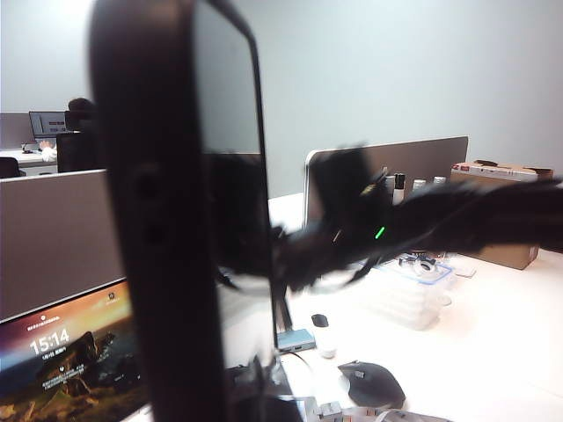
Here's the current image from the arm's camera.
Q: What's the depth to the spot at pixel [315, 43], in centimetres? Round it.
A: It's 275 cm away.
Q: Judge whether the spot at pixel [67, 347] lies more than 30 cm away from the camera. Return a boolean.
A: true
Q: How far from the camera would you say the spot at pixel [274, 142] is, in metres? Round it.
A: 3.14 m or so.
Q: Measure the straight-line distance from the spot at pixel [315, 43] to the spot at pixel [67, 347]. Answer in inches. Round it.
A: I get 103 in.
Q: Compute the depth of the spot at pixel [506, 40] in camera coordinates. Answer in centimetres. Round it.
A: Roughly 194 cm from the viewpoint.
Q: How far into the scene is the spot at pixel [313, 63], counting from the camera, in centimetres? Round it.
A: 278 cm.
